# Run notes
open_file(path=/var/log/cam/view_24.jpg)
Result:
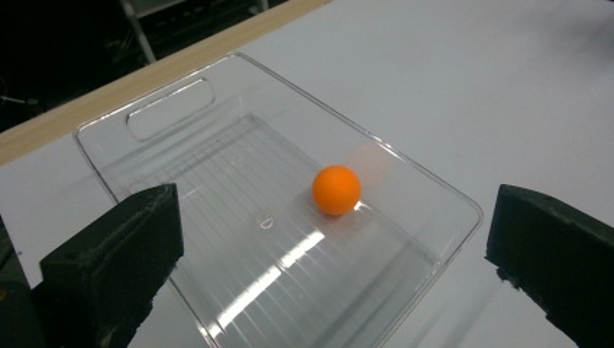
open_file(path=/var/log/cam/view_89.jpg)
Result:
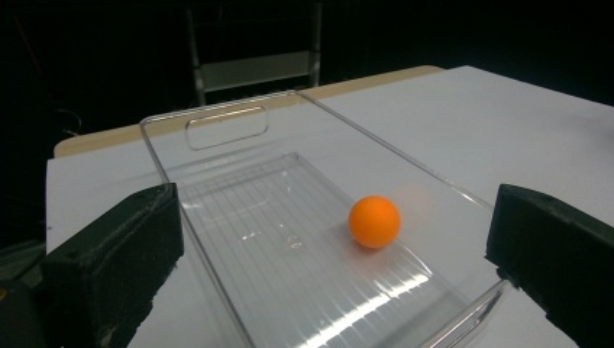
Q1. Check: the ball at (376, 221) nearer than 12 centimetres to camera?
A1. no

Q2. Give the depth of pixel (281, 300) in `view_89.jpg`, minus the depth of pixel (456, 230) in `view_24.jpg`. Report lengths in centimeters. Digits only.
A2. -4.2

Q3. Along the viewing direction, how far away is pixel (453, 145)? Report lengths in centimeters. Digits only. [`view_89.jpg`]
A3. 41.5

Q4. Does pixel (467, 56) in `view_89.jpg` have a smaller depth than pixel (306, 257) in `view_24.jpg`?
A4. no

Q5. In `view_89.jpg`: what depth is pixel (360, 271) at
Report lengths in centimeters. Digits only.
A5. 24.3

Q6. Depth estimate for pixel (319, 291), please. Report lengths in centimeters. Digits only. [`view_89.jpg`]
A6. 22.8

